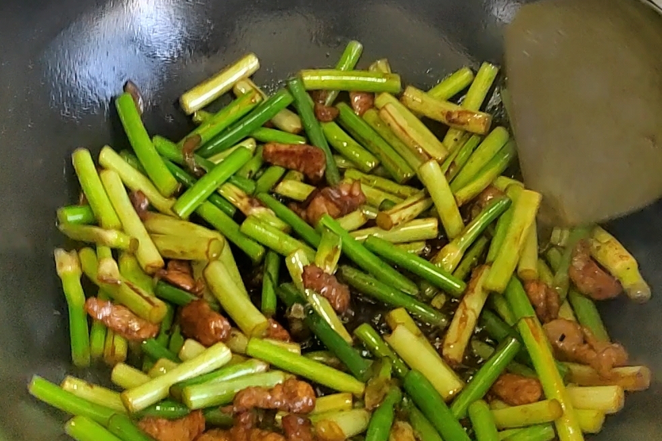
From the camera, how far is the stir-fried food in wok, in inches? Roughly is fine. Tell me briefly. Approximately 24 inches.
